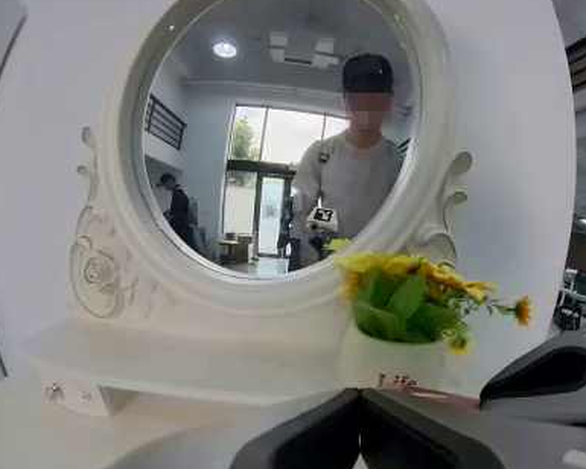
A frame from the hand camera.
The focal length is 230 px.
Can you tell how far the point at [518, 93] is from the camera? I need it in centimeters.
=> 29.2 centimeters.
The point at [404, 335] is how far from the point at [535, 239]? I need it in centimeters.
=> 40.0 centimeters.
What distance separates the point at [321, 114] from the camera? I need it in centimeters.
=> 35.5 centimeters.
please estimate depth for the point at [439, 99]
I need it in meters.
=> 0.278 meters.
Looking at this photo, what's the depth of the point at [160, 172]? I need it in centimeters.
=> 37.5 centimeters.
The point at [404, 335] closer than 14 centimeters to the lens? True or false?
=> False.
